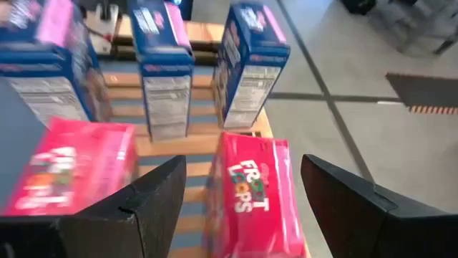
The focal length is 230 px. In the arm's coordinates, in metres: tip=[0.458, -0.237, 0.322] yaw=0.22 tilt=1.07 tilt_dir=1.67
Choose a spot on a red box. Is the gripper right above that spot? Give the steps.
Red box: pixel (246, 190)
Going straight down, the gripper lands at: (239, 186)
Error right in the image ≈ 0.004 m
Error up in the image ≈ -0.002 m
Image right, in the arm's axes = (cos(yaw), sin(yaw)) = (cos(0.22), sin(0.22)) = (0.976, 0.218)
Image up, in the arm's axes = (-sin(yaw), cos(yaw)) = (-0.218, 0.976)
Move = error right · image right + error up · image up = 0.004 · (0.976, 0.218) + (-0.002) · (-0.218, 0.976) = (0.004, -0.001) m
Goal = tip + move = (0.458, -0.237) + (0.004, -0.001) = (0.462, -0.238) m
Distance to move = √(0.004² + (-0.001)²) = 0.004 m
Lined up (within 0.02 m)? 0.004 < 0.02, so yes
